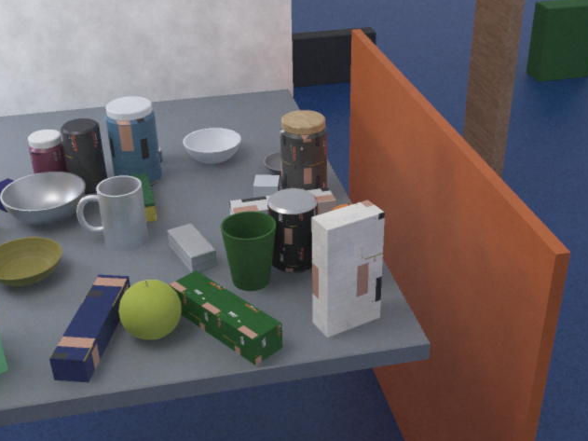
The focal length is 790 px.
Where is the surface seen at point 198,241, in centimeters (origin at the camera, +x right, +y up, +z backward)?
(-14.6, -3.3, -121.7)

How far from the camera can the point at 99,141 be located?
4.575 ft

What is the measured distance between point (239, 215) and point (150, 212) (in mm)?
227

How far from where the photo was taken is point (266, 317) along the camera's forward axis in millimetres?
1032

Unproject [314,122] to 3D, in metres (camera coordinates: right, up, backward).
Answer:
(0.034, 0.162, -1.306)

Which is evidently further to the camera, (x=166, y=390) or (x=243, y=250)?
(x=243, y=250)

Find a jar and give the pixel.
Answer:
(47,151)

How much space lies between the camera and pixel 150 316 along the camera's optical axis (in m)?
1.020

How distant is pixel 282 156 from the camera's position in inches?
52.71

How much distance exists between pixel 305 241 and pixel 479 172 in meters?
0.291

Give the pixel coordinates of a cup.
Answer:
(249, 252)

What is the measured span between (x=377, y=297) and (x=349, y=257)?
0.308 ft

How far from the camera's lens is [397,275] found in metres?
1.706

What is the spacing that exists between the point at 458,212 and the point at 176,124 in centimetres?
66.7

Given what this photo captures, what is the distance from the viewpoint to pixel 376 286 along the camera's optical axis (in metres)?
1.064

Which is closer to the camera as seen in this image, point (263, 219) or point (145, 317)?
point (145, 317)

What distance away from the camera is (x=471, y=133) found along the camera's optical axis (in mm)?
2701

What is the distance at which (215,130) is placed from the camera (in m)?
1.564

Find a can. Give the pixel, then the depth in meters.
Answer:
[293,228], 1.149 meters
